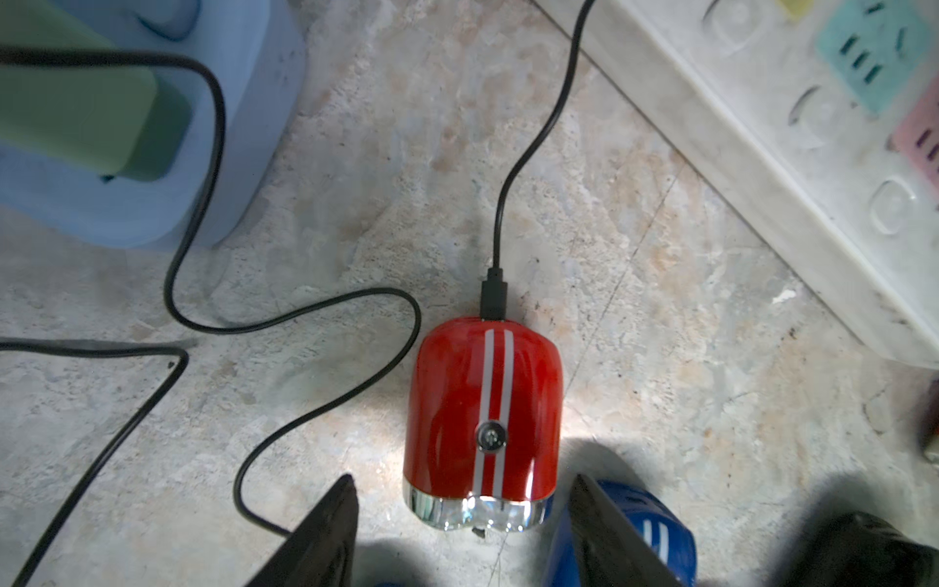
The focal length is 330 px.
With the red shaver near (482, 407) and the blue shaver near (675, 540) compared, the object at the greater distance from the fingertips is the blue shaver.
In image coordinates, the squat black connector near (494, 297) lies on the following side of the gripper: right.
